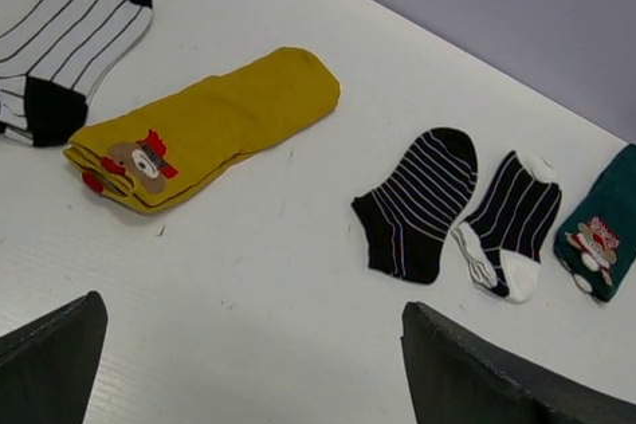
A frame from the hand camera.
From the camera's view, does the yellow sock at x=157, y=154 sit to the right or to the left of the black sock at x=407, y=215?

left

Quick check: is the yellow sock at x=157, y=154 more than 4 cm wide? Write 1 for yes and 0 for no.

1

